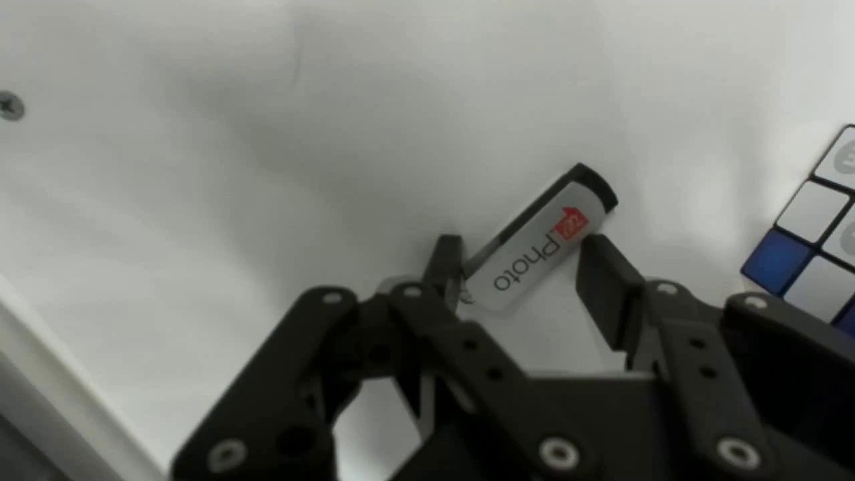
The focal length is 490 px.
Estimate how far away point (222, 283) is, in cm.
16.7
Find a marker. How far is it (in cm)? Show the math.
Location: (534, 246)
Opposite edges: (511, 221), (553, 269)
Span in pixels = sqrt((553 - 511)^2 + (269 - 221)^2) = 64 px
True span: about 2.2 cm
Distance = focal length * true span / span in pixels = 490 * 2.2 / 64 = 16.8 cm
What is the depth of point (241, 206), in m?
0.158
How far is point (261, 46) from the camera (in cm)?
14.2
